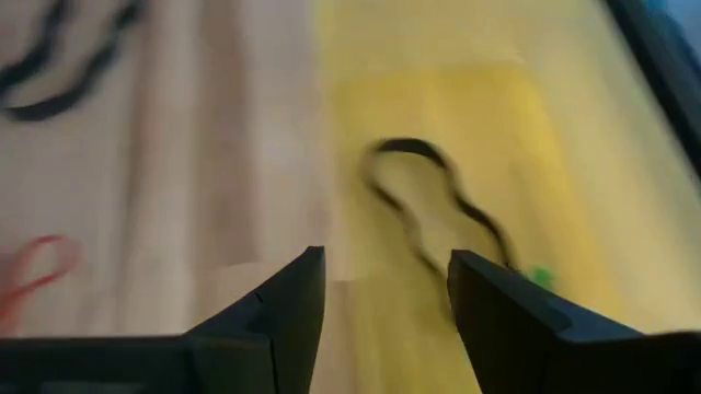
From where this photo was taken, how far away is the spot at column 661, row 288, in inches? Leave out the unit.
9

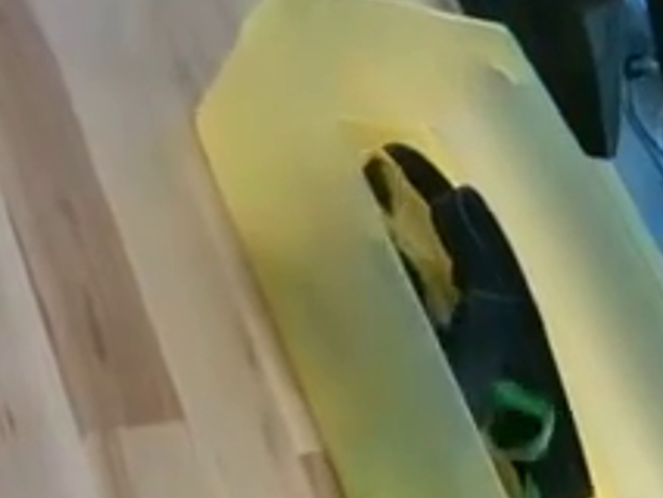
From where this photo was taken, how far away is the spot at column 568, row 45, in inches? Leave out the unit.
15

